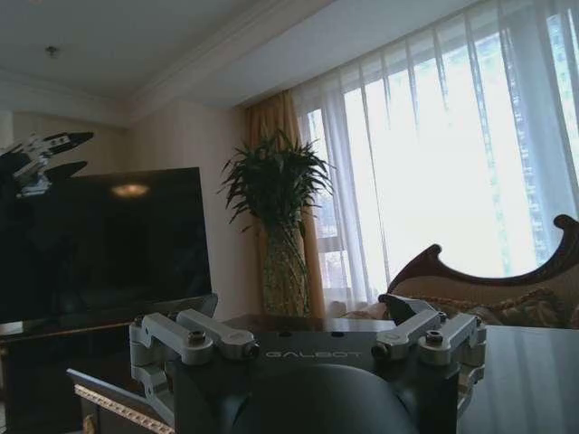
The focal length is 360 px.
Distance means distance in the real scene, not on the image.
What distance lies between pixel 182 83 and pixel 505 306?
242.8 cm

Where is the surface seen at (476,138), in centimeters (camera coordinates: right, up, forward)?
(117.1, 49.6, 216.4)

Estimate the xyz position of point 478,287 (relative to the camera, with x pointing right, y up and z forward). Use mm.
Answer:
(889, -318, 1626)

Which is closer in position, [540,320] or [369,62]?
[540,320]

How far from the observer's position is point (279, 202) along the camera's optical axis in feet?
7.230

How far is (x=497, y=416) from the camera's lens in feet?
1.005

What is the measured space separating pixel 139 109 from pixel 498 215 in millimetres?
2788

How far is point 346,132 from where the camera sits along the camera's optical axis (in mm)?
2738

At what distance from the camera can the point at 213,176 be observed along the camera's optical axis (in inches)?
112.54

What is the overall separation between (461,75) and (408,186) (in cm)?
76.4

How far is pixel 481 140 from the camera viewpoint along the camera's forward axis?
214.6 cm

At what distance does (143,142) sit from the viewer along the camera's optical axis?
2998mm

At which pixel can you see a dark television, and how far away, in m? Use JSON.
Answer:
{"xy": [109, 243], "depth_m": 2.337}

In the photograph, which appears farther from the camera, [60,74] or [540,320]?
[60,74]

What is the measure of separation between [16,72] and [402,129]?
2.713m

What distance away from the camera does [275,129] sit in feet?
9.637

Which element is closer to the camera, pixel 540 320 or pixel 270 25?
pixel 540 320

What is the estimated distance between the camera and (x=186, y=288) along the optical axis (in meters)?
2.405
